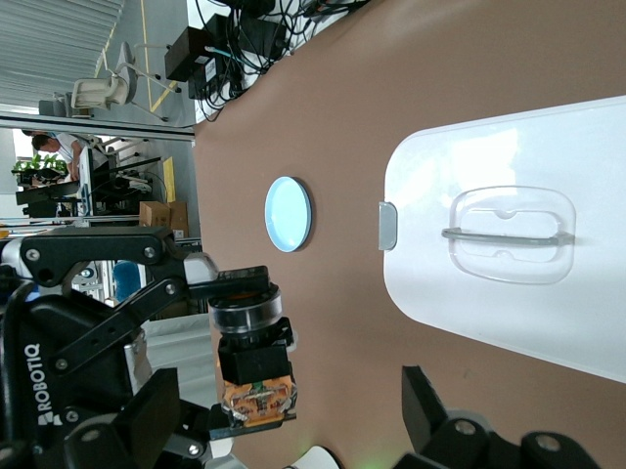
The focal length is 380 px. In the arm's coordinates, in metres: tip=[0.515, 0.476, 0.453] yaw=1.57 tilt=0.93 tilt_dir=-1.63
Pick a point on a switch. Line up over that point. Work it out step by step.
Switch: pixel (255, 366)
Where the gripper would land: (564, 282)
Gap right in the image ≈ -0.022 m
Gap up in the image ≈ -0.002 m
Image right, in the arm's axes = (cos(yaw), sin(yaw)) = (cos(1.57), sin(1.57)) = (0.001, 1.000)
Image up, in the arm's axes = (-sin(yaw), cos(yaw)) = (-1.000, 0.001)
Move = gap right × image right + gap up × image up = -0.022 × (0.001, 1.000) + (-0.002) × (-1.000, 0.001) = (0.002, -0.022) m
Target = tip + move = (0.515, 0.476) + (0.002, -0.022) = (0.517, 0.454) m
Distance to move = √(0.002² + (-0.022)²) = 0.022 m
Lined up already (within 0.02 m)? 0.022 ≥ 0.02, so no
